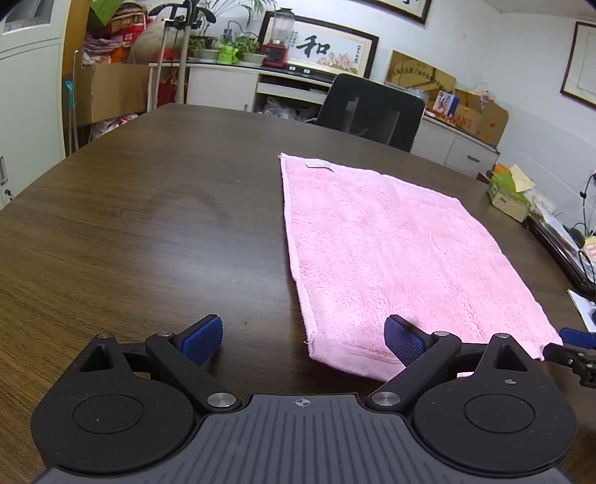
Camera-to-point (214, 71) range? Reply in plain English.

The depth at point (214, 71) is 125.9 cm.

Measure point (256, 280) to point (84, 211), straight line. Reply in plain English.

Taking depth into account, point (256, 280) and point (84, 211) are 18.7 cm apart.

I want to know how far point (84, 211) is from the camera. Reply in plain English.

The distance from the camera to point (84, 211) comes out to 20.2 cm.

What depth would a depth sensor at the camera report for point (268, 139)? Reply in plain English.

Along the camera's viewing axis, point (268, 139) is 45.4 cm out.

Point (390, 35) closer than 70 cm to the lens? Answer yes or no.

No

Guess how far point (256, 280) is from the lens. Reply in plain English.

The camera sees point (256, 280) at a depth of 19.7 cm.

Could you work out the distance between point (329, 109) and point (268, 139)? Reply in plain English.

Going straight from point (329, 109) to point (268, 139) covers 85.2 cm.

